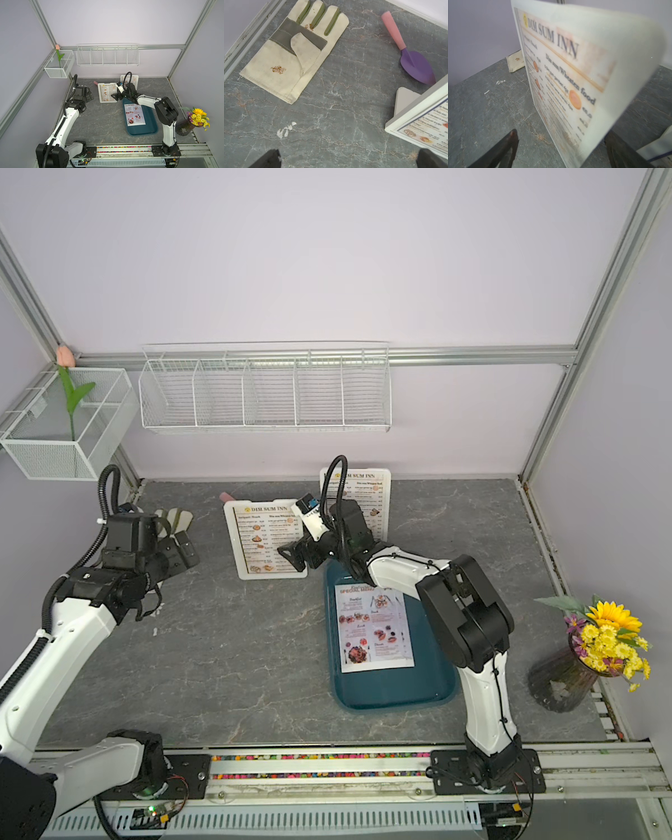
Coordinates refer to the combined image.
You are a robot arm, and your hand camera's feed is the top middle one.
Please tell me the depth of the cream work glove located at (294, 48) as seen from the camera.
Options: 0.494 m | 1.109 m | 0.740 m | 0.330 m
Answer:
0.330 m
What is the lateral distance, with direction, from the gripper tips to the cream work glove located at (294, 48)?
Options: right by 0.117 m | left by 0.117 m
Answer:
left by 0.117 m
